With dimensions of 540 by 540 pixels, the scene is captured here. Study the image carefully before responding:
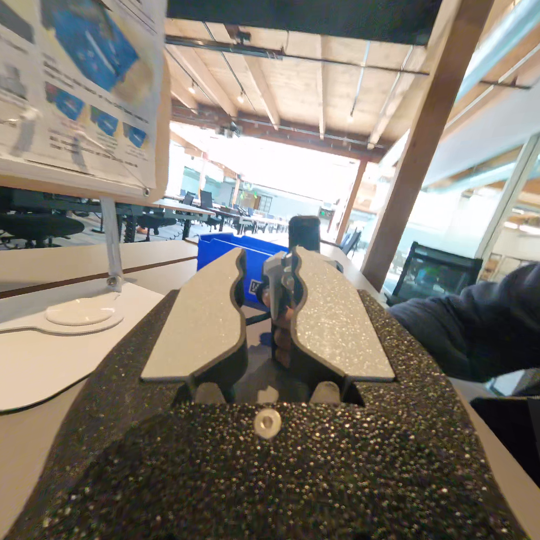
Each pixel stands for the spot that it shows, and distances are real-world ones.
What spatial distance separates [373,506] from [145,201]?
396 millimetres

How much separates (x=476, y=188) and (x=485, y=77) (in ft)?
4.651

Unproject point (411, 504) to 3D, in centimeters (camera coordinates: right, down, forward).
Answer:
(2.4, 4.0, 3.9)

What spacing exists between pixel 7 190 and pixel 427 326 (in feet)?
6.383

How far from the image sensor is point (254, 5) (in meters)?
1.881

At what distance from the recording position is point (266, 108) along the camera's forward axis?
497.4cm

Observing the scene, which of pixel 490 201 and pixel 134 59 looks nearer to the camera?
pixel 134 59

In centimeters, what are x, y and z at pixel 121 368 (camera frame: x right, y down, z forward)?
(-4.2, 2.8, 6.3)

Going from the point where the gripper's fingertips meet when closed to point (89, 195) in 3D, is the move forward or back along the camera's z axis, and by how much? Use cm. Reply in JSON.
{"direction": "forward", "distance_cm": 11.7}

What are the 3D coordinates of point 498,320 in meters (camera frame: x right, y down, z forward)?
(0.318, 0.070, 0.315)

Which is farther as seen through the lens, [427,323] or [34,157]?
[427,323]

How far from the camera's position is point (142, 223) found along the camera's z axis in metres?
2.611

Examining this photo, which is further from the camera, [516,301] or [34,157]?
[516,301]

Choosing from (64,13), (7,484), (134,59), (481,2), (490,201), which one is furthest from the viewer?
(490,201)

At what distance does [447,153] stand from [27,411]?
552.6 centimetres

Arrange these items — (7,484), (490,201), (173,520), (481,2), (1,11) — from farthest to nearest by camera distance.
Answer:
(490,201) → (481,2) → (1,11) → (7,484) → (173,520)

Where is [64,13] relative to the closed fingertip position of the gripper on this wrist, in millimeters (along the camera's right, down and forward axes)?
(-197, -236, 76)

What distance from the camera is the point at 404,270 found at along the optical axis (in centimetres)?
158.5

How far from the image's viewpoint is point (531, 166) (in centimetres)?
235.1

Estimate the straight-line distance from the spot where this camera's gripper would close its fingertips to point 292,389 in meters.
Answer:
0.176

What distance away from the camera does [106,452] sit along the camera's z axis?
4.5 centimetres

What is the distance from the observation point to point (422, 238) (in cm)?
405.0

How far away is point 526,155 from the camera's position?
7.745ft

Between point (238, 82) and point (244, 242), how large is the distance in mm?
5555

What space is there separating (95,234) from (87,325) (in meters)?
4.030

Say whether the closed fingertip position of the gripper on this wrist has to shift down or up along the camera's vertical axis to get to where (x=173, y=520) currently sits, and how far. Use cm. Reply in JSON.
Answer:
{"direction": "down", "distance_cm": 5.2}

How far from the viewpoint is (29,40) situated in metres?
0.200
